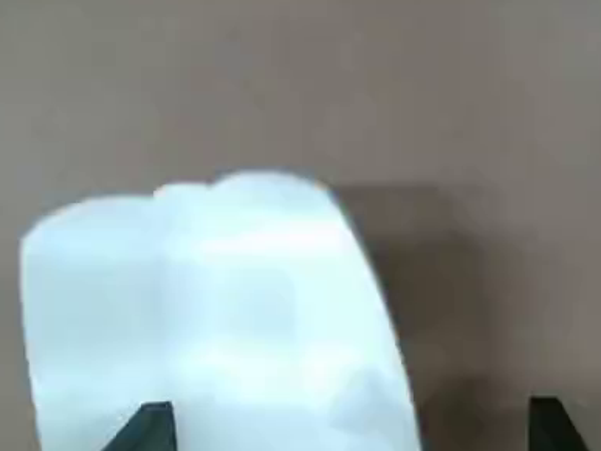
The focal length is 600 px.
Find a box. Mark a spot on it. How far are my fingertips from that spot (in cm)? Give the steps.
Where the fingertips would meet: pixel (358, 403), depth ≈ 15.6 cm
Box: pixel (228, 330), depth ≈ 14.7 cm
Forward = object depth − fingertip depth = 14.7 − 15.6 = -0.9 cm
Right of the fingertips ≈ -3.1 cm
Down from the fingertips ≈ -2.1 cm
Straight-line distance = √(forward² + right² + down²) = √((-0.9)² + (-3.1)² + (-2.1)²) = 3.9 cm
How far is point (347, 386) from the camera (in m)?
0.14
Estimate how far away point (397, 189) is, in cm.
18.4
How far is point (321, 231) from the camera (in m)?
0.14
